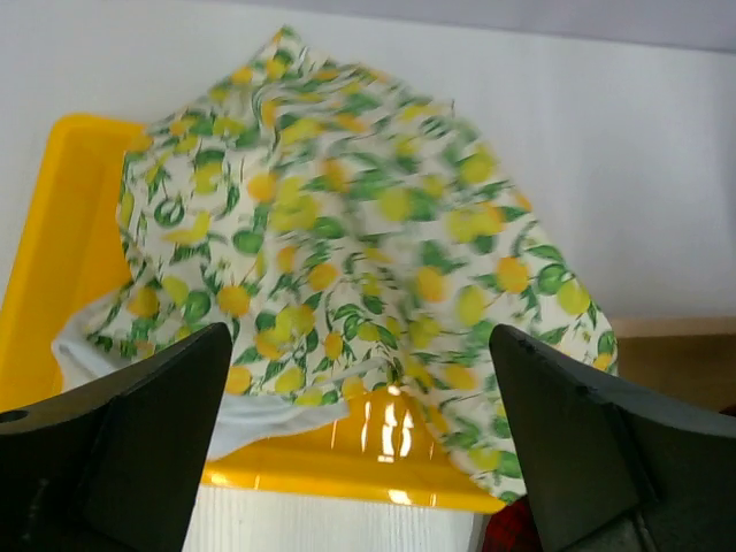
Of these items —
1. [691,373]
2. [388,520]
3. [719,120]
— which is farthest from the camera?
[719,120]

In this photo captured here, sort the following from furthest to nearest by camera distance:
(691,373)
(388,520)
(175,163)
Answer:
(691,373) → (388,520) → (175,163)

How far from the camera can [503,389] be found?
14.1cm

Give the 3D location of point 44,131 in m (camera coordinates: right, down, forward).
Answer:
(-0.276, -0.126, 0.376)

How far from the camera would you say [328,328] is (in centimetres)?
32.6

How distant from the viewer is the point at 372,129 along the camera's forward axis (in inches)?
12.04

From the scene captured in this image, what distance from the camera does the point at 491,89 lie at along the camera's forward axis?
1.459 ft

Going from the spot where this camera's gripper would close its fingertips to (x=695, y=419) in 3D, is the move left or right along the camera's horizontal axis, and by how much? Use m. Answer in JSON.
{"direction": "right", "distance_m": 0.056}

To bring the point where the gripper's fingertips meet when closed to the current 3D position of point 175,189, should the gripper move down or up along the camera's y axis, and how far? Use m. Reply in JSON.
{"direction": "up", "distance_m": 0.076}

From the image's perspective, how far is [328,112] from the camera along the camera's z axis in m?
0.306

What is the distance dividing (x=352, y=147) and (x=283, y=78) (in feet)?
0.341

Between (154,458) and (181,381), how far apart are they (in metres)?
0.019

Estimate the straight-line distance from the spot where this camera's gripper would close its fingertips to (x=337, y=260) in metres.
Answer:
0.170

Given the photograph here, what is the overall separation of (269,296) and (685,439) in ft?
0.868

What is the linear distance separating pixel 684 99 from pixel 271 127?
452 mm

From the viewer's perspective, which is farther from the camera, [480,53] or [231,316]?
[480,53]

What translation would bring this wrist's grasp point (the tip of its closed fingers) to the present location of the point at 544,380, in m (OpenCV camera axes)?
(0.045, 0.005, -0.040)

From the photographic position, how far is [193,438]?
0.390 feet

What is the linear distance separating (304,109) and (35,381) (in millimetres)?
270

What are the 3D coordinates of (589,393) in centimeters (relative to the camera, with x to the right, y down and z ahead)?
(4.4, 2.3, 9.0)

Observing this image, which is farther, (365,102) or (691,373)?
(691,373)

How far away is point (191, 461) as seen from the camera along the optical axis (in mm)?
117

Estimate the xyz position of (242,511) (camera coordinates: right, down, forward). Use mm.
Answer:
(-101, 183, 353)

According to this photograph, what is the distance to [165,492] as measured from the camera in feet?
0.333

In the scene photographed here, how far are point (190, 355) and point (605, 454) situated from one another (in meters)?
0.097

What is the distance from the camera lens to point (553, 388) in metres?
0.104
